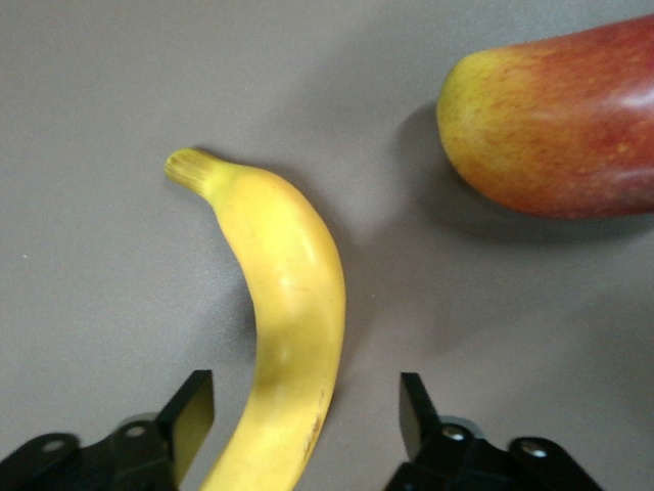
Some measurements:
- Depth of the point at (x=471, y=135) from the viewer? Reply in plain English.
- It's 132 mm away.
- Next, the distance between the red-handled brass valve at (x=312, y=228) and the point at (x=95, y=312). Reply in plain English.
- The camera can't see the red-handled brass valve from here.
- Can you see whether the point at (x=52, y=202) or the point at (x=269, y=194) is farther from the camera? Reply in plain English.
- The point at (x=52, y=202) is further away.
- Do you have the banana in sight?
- Yes
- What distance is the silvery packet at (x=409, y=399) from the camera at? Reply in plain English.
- I can't tell, because I don't see any silvery packet.
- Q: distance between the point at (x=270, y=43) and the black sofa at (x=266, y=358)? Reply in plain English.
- The camera can't see the black sofa from here.
